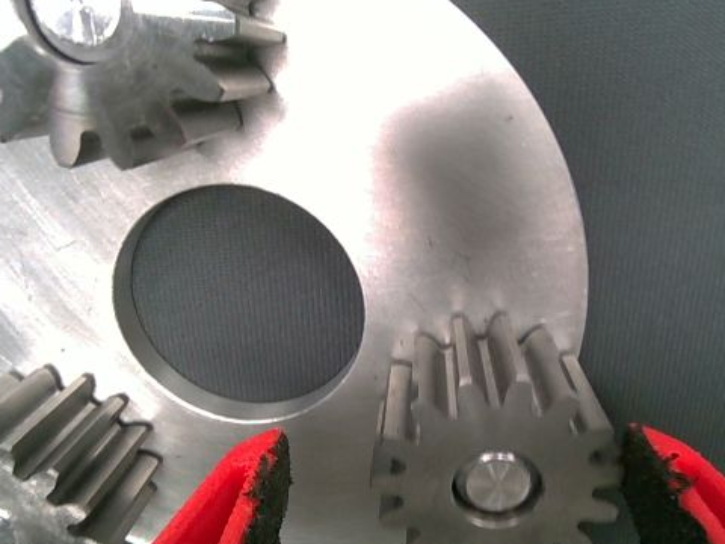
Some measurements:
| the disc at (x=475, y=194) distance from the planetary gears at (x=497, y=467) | 4.7 centimeters |
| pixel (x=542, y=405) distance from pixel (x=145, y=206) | 7.9 centimeters |
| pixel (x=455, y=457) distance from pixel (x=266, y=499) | 2.9 centimeters |
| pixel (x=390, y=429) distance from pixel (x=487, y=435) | 1.5 centimeters |
